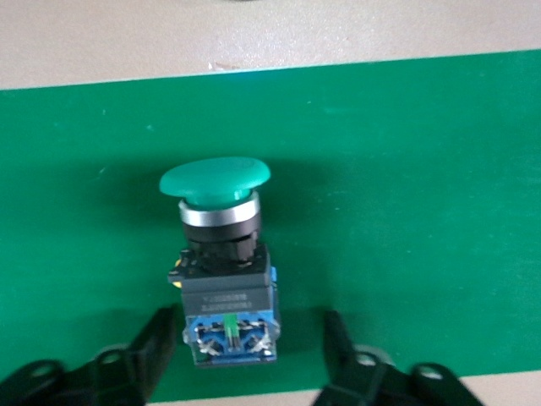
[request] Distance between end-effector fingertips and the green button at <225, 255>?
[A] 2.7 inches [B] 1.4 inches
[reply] [A]
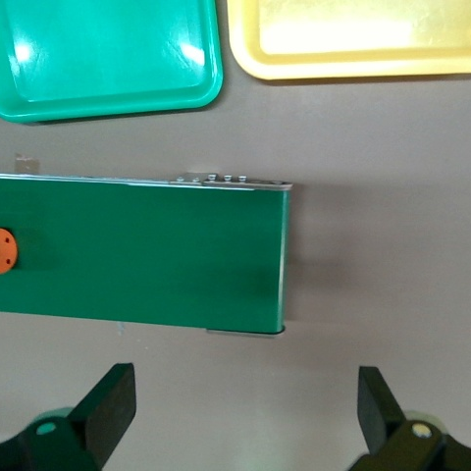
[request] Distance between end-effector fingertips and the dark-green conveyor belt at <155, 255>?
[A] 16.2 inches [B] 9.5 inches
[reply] [B]
